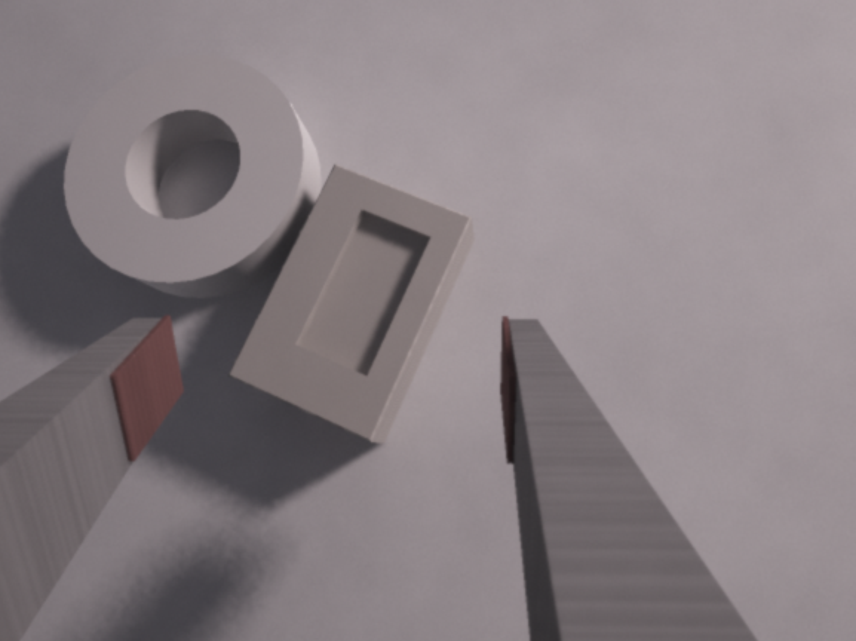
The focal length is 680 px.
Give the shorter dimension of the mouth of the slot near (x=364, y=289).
0.8 inches

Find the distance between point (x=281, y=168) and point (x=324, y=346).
1.9 inches

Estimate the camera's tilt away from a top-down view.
12°

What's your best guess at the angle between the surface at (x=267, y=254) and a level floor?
90°

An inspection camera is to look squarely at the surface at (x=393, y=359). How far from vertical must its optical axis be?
0°

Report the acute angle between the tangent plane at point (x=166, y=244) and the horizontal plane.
0°

